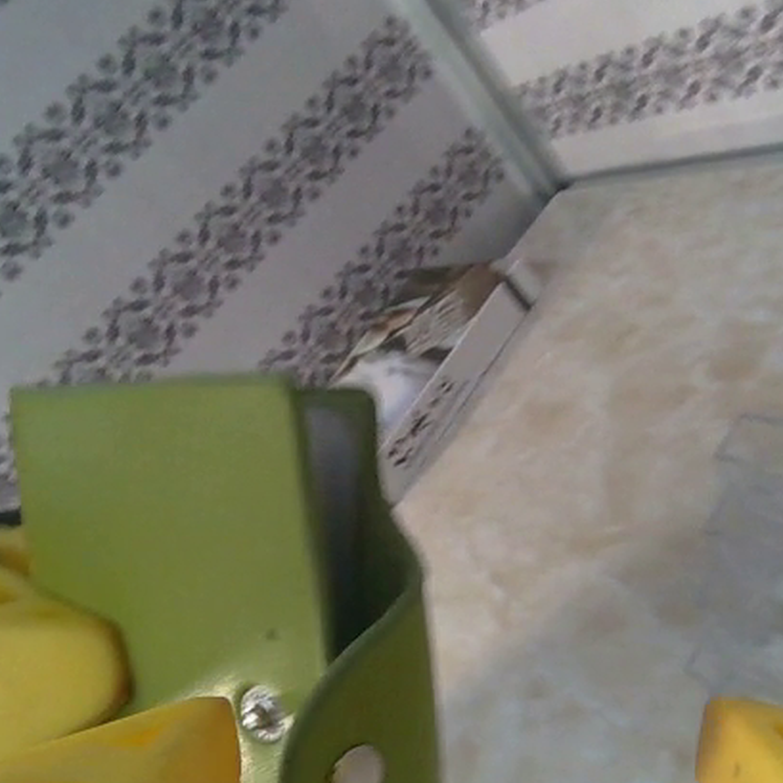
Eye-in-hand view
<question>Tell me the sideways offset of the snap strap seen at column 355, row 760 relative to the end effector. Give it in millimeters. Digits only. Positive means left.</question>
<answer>17</answer>
